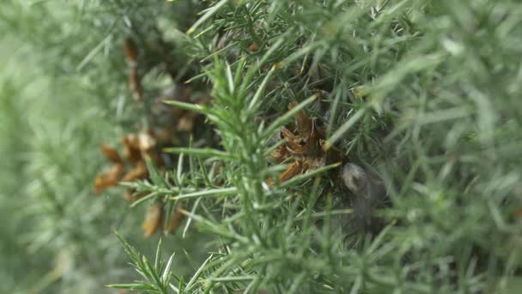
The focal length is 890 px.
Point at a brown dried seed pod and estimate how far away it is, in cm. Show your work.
Location: (153, 219)
Edge pixels: (146, 237), (159, 202)
Span in pixels = sqrt((159 - 146)^2 + (237 - 202)^2) = 37 px
Actual span: about 1.5 cm
Distance = focal length * actual span / span in pixels = 890 * 1.5 / 37 = 36.1 cm
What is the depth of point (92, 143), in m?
0.445
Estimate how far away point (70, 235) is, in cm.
43.6
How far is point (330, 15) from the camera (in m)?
0.248
